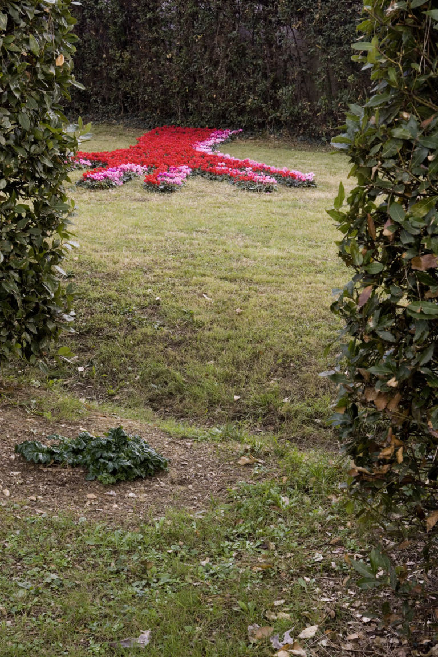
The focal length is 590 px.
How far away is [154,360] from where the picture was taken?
5039 millimetres

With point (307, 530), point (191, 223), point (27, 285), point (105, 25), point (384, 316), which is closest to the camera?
point (384, 316)

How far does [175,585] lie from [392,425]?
4.03ft

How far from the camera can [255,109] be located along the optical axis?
15.7 m

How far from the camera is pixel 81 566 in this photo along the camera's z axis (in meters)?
2.71

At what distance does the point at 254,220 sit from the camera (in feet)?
27.3

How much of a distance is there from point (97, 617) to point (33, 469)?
1212 mm

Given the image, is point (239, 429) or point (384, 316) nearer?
point (384, 316)

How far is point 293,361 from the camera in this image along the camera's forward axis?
493cm

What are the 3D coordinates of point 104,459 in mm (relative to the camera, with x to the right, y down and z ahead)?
(-669, 765, 3412)

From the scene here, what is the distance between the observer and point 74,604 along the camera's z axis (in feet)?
8.07

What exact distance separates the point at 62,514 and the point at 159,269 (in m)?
3.81

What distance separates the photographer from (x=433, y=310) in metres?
1.95

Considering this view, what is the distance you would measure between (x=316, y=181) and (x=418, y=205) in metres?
9.33

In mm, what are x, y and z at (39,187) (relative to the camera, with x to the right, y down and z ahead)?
(-1172, -919, 3834)

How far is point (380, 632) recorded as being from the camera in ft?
7.70

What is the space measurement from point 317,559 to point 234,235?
5462 millimetres

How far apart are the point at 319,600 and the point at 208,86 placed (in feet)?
50.5

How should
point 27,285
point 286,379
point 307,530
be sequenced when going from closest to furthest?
point 307,530, point 27,285, point 286,379

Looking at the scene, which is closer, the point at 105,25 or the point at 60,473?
the point at 60,473

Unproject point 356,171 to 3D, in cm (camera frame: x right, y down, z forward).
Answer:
(52, -60, 224)

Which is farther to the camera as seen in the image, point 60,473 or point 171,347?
point 171,347

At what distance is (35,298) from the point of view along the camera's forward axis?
3.92 m
